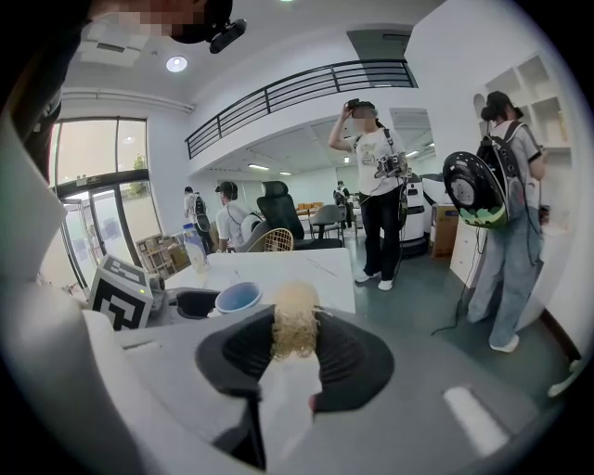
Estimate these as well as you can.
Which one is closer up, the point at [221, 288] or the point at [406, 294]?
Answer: the point at [221, 288]
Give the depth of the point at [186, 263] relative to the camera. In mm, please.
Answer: 2813 millimetres
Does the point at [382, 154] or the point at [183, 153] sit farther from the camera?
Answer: the point at [183, 153]
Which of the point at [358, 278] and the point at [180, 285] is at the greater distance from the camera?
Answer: the point at [358, 278]
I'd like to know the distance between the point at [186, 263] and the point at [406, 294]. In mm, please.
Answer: 4096 millimetres
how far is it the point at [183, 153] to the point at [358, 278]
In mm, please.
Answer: 5700 millimetres
